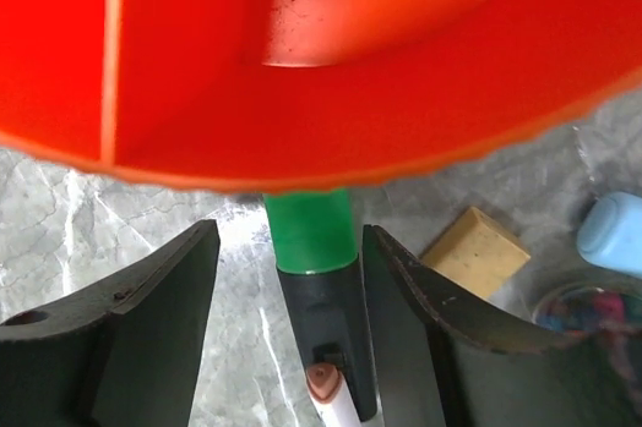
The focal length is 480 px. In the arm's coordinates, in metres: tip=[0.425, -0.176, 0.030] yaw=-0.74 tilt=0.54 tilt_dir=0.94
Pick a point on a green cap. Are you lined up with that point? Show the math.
Green cap: pixel (311, 223)
Spot straight below the gripper: (289, 233)
Gap right in the image ≈ 0.008 m
Gap up in the image ≈ 0.005 m
Image right, in the arm's axes = (cos(yaw), sin(yaw)) = (cos(-0.74), sin(-0.74)) = (0.738, -0.674)
Image up, in the arm's axes = (-sin(yaw), cos(yaw)) = (0.674, 0.738)
Move = gap right × image right + gap up × image up = 0.008 × (0.738, -0.674) + 0.005 × (0.674, 0.738) = (0.009, -0.002) m
New position = tip + move = (0.425, -0.176) + (0.009, -0.002) = (0.434, -0.178) m
Distance to move = √(0.009² + (-0.002)²) = 0.009 m
Lined up (within 0.02 m)? 0.009 < 0.02, so yes
